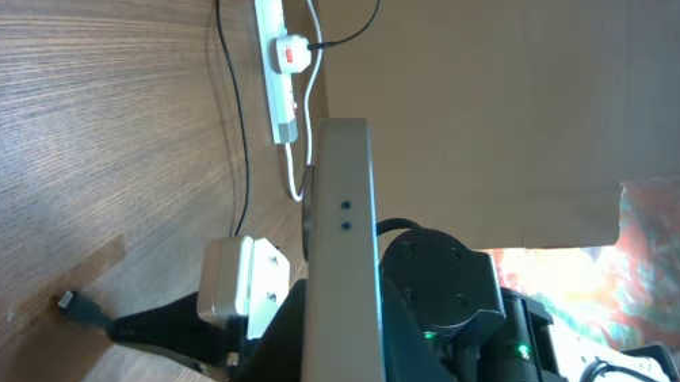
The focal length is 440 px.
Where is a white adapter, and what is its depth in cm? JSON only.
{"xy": [285, 54], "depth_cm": 56.1}
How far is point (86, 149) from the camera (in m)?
0.263
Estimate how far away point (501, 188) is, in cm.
100.8
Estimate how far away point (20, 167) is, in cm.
21.9
